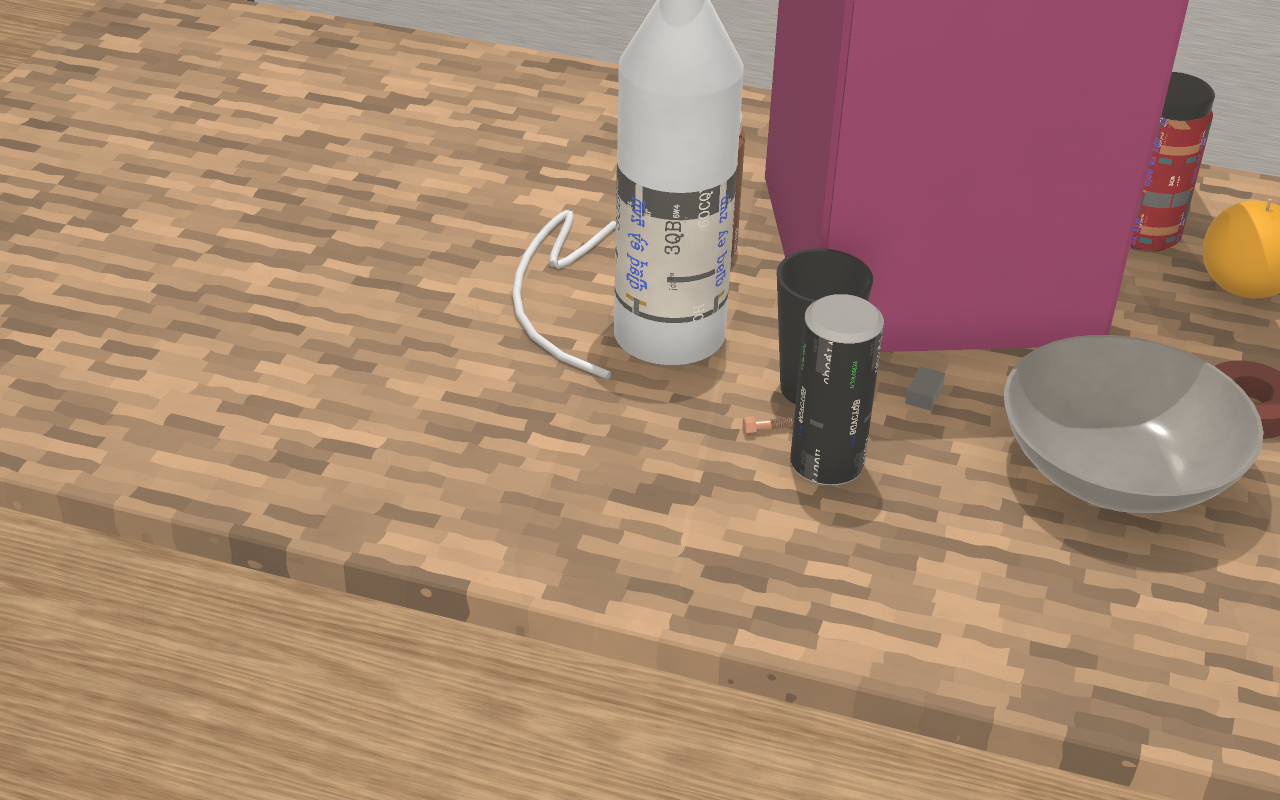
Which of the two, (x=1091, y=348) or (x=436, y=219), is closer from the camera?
(x=1091, y=348)

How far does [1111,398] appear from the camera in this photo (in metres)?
1.302

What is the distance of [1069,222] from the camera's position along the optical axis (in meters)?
1.301

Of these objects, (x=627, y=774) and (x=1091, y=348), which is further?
(x=627, y=774)

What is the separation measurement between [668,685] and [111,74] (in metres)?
1.073

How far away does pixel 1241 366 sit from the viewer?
1.330 m

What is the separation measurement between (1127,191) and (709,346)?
0.330m

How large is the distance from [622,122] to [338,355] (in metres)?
0.291

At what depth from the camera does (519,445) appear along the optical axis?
126.7 cm

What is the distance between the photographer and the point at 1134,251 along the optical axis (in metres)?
1.483

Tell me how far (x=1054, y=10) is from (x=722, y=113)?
235 millimetres

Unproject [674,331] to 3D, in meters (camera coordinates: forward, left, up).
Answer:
(1.325, -0.026, 0.052)

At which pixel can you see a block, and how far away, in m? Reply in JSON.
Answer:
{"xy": [925, 388], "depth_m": 1.309}

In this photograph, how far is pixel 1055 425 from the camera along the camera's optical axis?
128.5 cm

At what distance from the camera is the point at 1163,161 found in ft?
4.666

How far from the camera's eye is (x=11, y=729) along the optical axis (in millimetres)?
2216

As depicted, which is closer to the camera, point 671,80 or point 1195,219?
point 671,80

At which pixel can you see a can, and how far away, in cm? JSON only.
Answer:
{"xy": [836, 388], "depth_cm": 118.1}

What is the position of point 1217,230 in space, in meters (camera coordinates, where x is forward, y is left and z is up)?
(1.408, -0.464, 0.136)
